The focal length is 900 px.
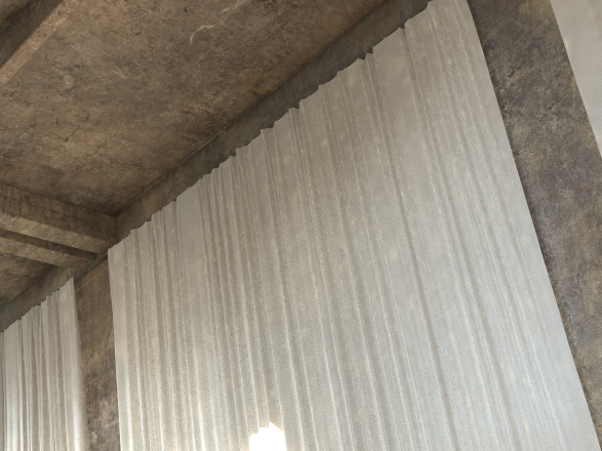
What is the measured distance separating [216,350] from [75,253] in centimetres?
433

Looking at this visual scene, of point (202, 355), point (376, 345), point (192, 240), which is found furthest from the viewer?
point (192, 240)

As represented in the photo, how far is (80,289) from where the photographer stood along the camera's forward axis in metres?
16.3

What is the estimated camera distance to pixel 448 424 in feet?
30.9

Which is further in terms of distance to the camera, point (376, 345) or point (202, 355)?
point (202, 355)

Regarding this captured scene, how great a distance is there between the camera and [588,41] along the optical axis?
950 cm

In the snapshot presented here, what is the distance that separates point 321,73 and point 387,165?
2.30m

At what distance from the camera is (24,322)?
17160mm

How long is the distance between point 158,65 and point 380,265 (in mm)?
4403

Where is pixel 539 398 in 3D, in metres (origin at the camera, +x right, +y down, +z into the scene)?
(2.39, 1.73, 8.78)

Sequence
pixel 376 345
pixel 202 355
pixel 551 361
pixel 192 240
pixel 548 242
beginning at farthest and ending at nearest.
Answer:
pixel 192 240
pixel 202 355
pixel 376 345
pixel 548 242
pixel 551 361

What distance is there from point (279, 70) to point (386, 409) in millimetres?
5411

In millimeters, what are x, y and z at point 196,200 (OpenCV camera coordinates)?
(-1588, -372, 14062)

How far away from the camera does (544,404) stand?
8.75 m

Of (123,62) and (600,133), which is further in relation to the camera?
(123,62)

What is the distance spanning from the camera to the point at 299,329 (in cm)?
1156

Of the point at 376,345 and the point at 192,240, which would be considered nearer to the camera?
the point at 376,345

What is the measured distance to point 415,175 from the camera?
35.4 feet

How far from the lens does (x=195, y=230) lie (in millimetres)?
13886

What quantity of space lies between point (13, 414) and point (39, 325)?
1672 mm

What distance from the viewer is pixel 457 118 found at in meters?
10.6

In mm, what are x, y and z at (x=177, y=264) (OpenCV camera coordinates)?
(-1867, 614, 13971)

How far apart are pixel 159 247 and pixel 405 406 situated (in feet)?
19.3
